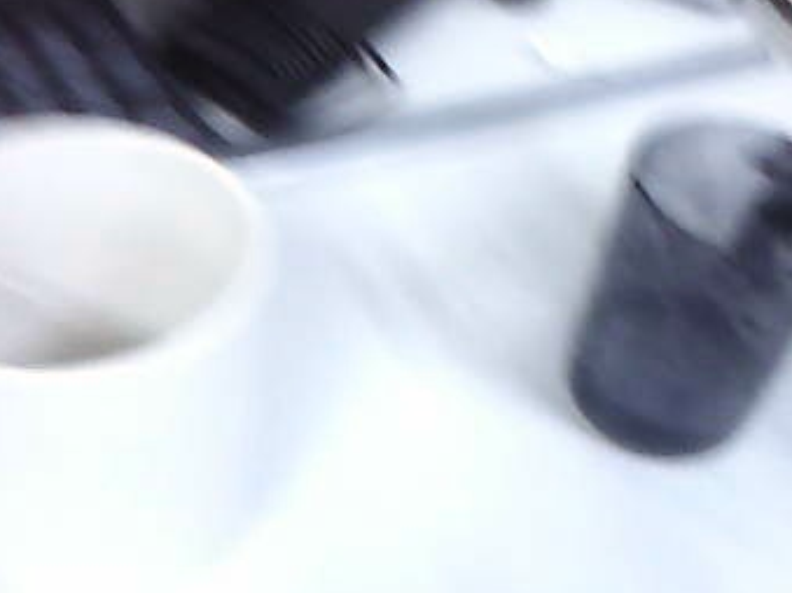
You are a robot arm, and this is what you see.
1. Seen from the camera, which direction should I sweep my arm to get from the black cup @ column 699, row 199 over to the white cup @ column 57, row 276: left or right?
left
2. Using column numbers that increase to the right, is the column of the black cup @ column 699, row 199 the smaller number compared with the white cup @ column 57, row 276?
no
